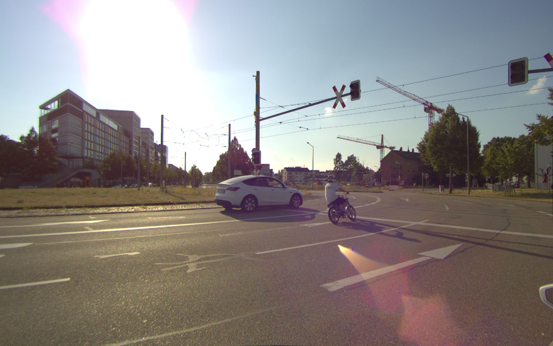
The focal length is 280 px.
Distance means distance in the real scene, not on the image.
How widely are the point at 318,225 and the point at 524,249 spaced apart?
495cm

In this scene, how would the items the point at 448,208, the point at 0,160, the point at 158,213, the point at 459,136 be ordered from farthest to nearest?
the point at 0,160
the point at 459,136
the point at 448,208
the point at 158,213

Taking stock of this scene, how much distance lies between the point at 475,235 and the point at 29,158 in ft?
235

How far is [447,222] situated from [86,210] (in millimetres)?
13832

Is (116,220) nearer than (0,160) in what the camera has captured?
Yes

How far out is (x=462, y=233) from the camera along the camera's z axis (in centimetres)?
792

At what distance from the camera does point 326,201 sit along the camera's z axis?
9.98m

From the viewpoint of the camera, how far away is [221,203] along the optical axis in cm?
1180

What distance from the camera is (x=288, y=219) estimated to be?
10.1 m

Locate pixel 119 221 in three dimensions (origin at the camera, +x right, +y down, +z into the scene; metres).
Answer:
(-5.05, 1.43, 9.02)

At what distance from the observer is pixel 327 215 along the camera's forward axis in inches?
382

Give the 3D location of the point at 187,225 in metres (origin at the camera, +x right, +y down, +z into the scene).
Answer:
(-2.78, 1.47, 8.67)

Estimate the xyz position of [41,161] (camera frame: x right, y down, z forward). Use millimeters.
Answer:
(-47983, -2644, 57302)

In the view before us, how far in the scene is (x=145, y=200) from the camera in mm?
14380

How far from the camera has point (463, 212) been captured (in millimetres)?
12857

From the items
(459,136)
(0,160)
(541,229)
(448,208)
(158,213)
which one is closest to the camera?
(541,229)

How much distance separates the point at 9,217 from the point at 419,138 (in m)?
44.8

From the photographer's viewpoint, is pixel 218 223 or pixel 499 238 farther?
pixel 218 223

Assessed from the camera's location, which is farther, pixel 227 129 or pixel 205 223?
pixel 227 129

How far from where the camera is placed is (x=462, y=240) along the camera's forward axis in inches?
280

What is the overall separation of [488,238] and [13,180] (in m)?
100

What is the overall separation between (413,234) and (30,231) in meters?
10.3

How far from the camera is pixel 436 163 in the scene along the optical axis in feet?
143
